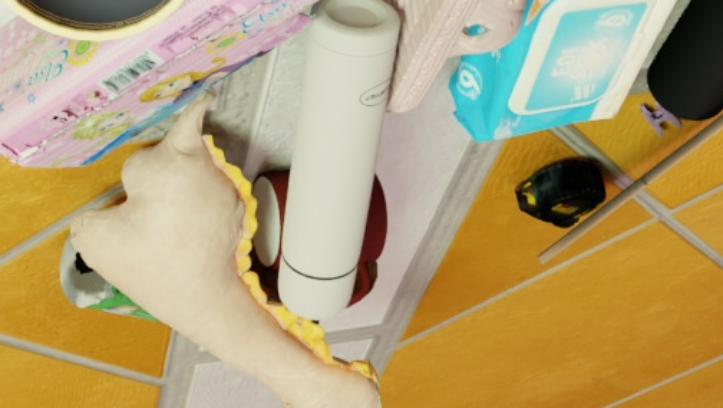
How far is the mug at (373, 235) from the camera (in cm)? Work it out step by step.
Edge pixels: (272, 169), (272, 289)
Real size ≈ 8.9 cm
Size in pixels = 289 - 169 = 120 px
Focal length ≈ 1320 px
Distance = focal length × real size / size in pixels = 1320 × 8.9 / 120 = 97.9 cm
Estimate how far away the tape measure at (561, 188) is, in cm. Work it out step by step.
Edge pixels: (515, 192), (607, 192)
Real size ≈ 7.6 cm
Size in pixels = 607 - 515 = 92 px
Distance = focal length × real size / size in pixels = 1320 × 7.6 / 92 = 109.0 cm
